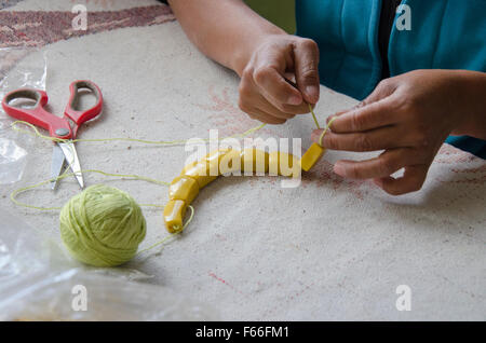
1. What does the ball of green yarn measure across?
~2.5 inches
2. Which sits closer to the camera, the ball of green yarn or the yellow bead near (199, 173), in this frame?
the ball of green yarn
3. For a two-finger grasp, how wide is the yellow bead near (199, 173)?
~0.7 inches
